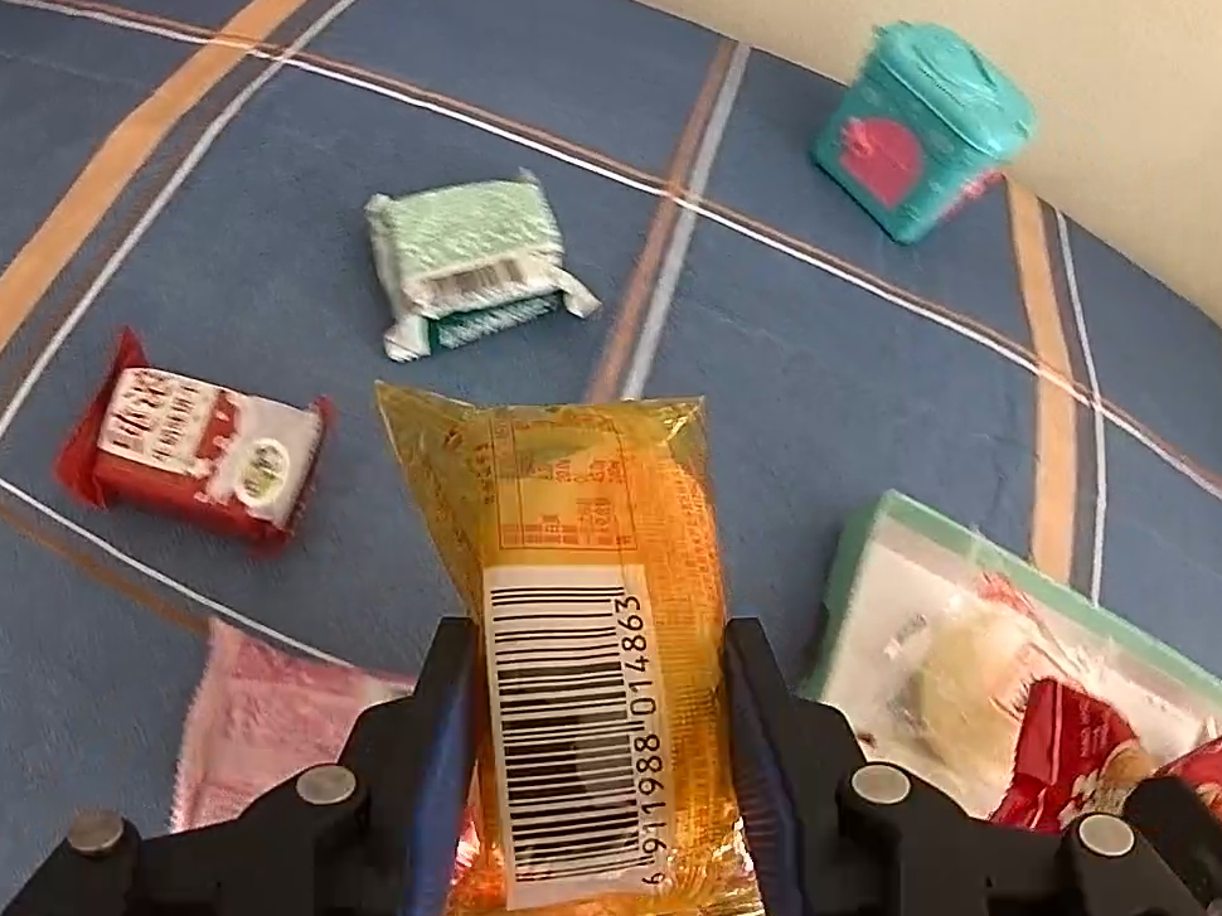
[request] For an observer way out past the barcode at (578,711) and the pale green packet at (466,261), facing the camera, which would be the foreground object, the barcode at (578,711) or the pale green packet at (466,261)?
[reply] The pale green packet.
[request] Hit the teal tin at (927,120) sideways toward the nearest side edge of the frame. Which way is that, right or left?
[reply] Right.
[request] A case fits the teal tin at (927,120) snugly. Would there be room to spare if the barcode at (578,711) were put in it instead?
[reply] Yes.
[request] In a depth visualization where nearer surfaces are drawn brighter, which would appear darker, the barcode at (578,711) or the pale green packet at (466,261)?
[reply] The pale green packet.
